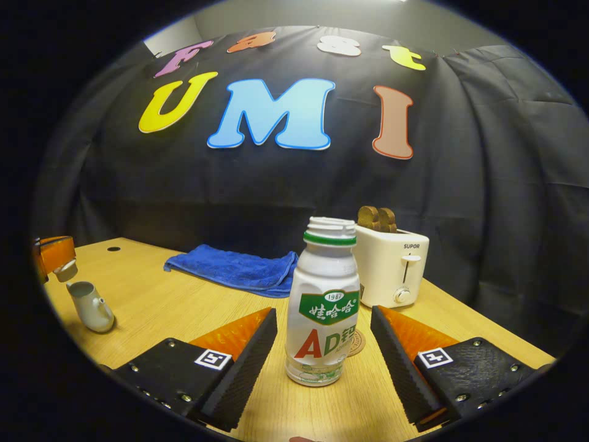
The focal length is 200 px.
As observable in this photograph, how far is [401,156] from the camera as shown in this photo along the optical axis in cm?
46.6

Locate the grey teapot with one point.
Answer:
[90, 306]

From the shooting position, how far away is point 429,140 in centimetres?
45.4

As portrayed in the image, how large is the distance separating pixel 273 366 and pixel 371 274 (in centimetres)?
22.3

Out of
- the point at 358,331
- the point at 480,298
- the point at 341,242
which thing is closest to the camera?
the point at 341,242

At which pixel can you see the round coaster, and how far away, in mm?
(357, 344), 205 mm

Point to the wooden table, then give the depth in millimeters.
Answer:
(175, 307), 258 millimeters

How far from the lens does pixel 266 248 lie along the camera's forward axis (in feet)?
1.673

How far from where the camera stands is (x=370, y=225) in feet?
1.168

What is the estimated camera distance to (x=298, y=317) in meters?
0.118

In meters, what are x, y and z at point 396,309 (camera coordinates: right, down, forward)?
(0.183, 0.188, 0.292)

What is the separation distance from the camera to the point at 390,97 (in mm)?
440

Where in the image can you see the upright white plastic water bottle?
(323, 304)

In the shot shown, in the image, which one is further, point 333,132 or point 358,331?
point 333,132

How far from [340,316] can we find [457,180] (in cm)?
59.5

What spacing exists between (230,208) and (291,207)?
0.529 feet

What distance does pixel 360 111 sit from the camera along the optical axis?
445 millimetres

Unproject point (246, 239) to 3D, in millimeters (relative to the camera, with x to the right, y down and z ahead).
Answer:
(-129, 55, 510)

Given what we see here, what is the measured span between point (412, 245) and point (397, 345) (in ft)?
0.782

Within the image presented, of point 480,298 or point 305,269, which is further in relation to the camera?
point 480,298

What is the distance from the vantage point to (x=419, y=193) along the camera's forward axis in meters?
0.479
